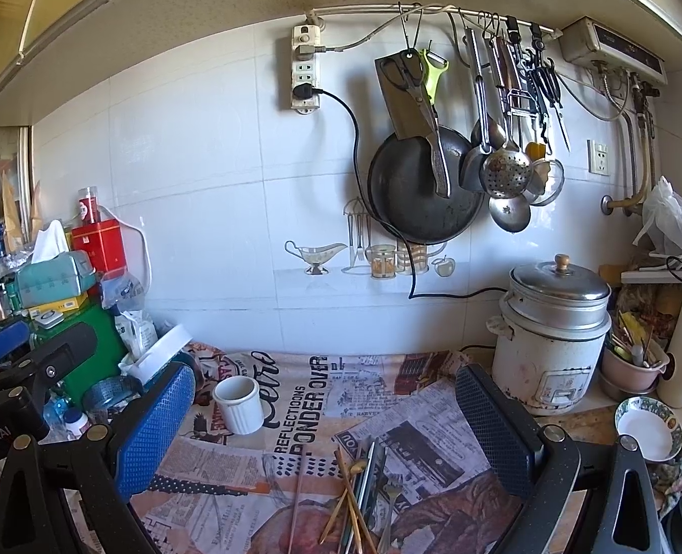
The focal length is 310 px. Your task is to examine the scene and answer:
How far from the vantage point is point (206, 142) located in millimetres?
602

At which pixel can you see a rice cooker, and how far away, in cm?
[551, 340], 44.4 cm

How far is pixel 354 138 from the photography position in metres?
0.590

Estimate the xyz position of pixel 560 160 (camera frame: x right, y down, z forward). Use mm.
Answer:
(523, -273, 564)

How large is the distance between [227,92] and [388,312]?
61.6cm

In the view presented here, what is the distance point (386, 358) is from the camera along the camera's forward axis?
709mm

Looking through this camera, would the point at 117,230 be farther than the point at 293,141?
Yes

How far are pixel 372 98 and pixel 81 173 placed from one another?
2.665 feet

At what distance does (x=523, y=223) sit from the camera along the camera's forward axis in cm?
54.0

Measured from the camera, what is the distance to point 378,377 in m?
0.715

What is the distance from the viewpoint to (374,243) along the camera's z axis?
65.6 cm

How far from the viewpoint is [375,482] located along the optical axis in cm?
42.5

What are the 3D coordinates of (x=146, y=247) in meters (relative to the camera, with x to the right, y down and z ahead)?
(-0.493, -0.077, 0.682)

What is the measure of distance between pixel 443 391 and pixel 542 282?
32.2cm

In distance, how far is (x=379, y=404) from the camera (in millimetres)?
622

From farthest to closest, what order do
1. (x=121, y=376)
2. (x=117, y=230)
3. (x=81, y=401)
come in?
(x=117, y=230)
(x=121, y=376)
(x=81, y=401)

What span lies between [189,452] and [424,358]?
55.6cm

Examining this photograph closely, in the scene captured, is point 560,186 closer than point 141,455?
No
